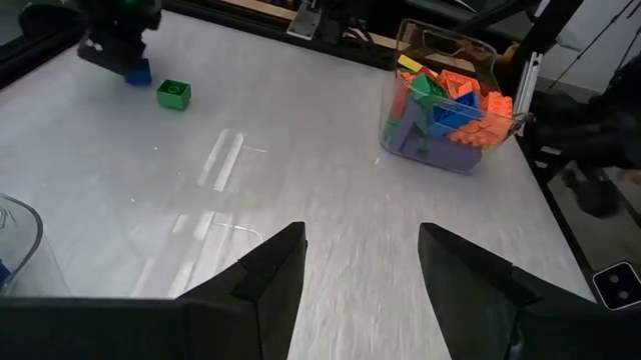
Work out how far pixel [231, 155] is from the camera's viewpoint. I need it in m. 0.392 meters
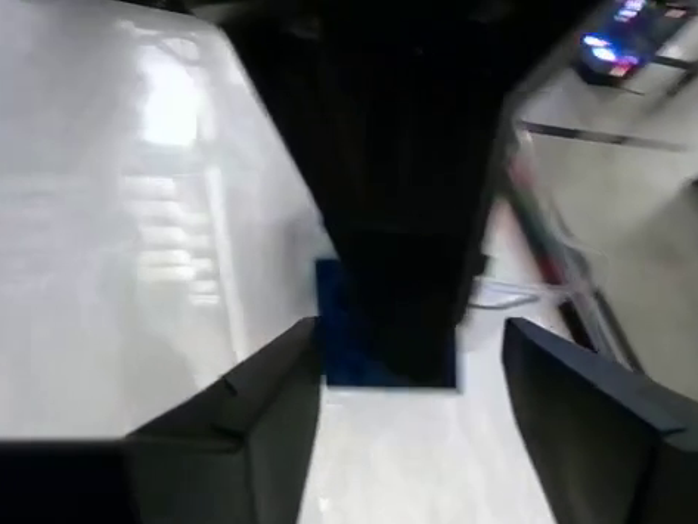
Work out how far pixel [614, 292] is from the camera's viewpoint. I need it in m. 1.780 meters
